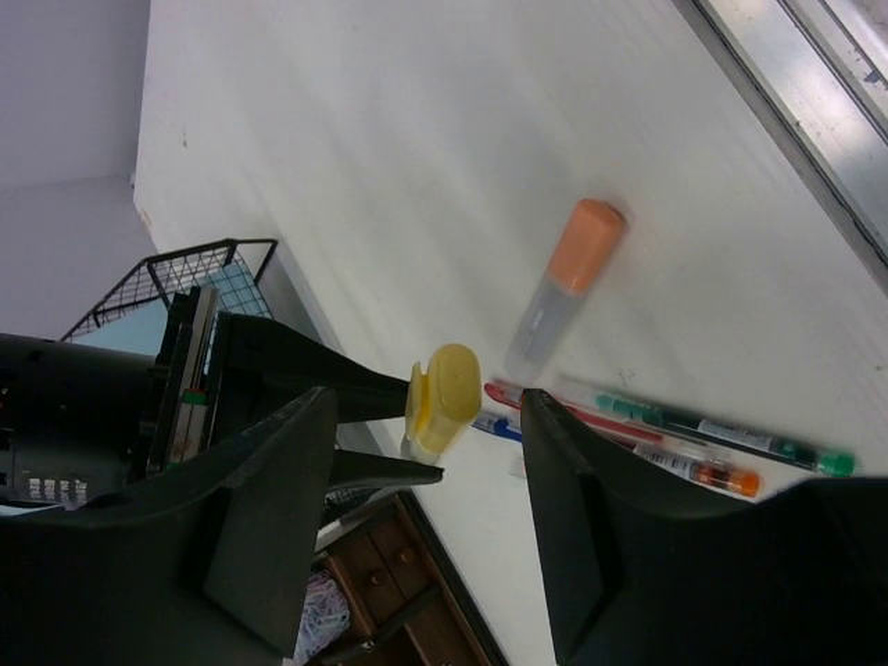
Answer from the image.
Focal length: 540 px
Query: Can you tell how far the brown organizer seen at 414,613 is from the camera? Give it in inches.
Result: ~17.2 in
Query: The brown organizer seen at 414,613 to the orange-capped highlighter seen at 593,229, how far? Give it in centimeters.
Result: ~34.4 cm
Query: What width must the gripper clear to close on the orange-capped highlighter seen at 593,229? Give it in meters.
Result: ~0.024 m
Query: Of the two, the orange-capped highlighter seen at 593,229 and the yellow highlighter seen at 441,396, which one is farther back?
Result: The orange-capped highlighter
